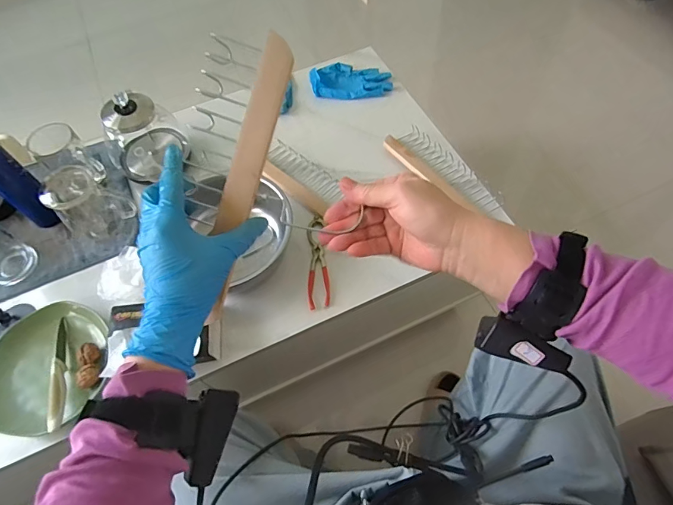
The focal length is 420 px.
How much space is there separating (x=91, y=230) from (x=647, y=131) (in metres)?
1.55

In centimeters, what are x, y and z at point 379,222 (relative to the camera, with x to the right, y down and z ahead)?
(4.0, -2.8, 39.0)

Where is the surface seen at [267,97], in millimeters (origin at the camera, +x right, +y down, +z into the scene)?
(-60, -136, 370)

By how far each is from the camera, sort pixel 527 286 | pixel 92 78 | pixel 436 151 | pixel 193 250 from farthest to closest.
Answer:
pixel 92 78 → pixel 436 151 → pixel 193 250 → pixel 527 286

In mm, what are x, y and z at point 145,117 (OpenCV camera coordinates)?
(-350, -248, 786)

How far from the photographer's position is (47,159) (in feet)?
2.69

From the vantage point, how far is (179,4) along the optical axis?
1.90 meters

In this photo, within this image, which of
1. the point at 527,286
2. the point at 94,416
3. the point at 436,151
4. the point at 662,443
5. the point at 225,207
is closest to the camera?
the point at 94,416

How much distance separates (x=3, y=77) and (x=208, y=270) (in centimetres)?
212.7

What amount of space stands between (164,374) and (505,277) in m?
0.27

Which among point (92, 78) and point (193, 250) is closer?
point (193, 250)

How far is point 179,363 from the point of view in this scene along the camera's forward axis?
31.6cm

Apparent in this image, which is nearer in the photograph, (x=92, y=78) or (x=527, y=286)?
(x=527, y=286)

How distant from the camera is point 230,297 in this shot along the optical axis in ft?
2.33

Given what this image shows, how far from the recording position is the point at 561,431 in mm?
490

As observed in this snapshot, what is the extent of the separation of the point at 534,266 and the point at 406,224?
0.10 m

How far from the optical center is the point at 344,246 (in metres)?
0.37

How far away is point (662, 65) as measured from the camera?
1406 millimetres

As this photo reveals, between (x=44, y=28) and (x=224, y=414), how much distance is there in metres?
2.30

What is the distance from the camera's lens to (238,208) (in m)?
0.39

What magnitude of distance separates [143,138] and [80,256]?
255 mm

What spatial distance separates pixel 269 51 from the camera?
358 mm

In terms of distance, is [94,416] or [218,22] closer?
[94,416]
